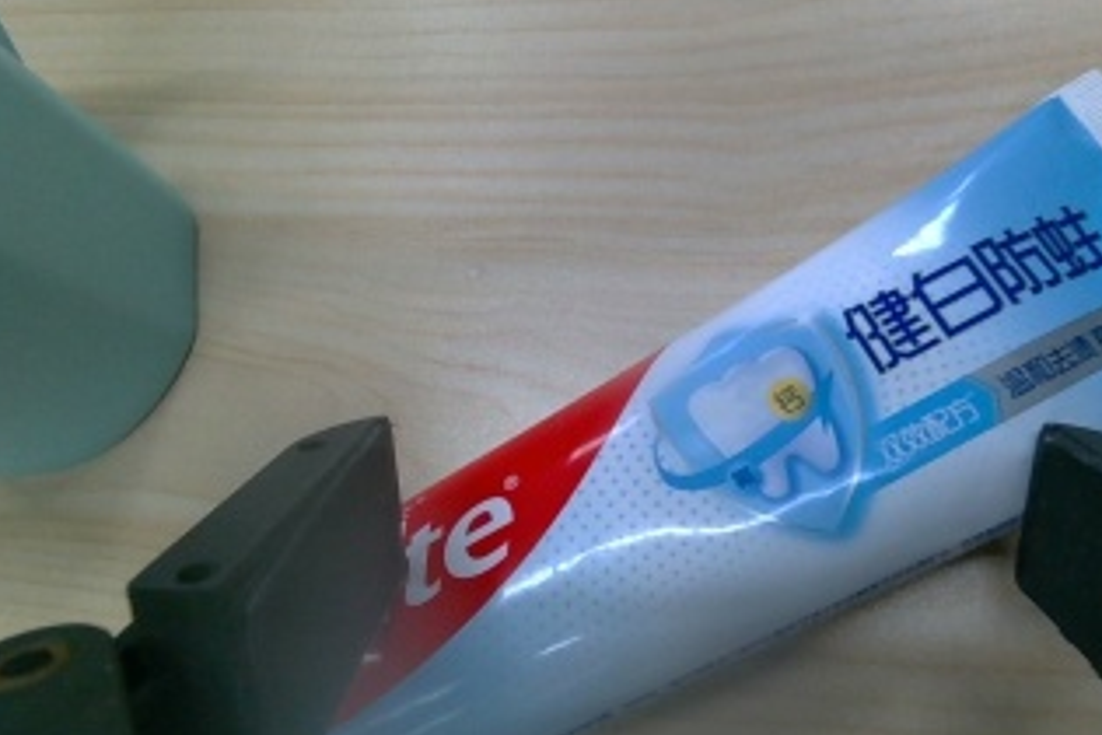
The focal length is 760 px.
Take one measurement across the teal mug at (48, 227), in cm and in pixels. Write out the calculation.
Physical size: about 7.0 cm
Edges: (48, 89), (48, 470)
Apparent size = 470 - 89 = 381 px
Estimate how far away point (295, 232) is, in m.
0.15
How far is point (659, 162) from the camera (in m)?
0.14
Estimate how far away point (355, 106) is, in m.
0.16
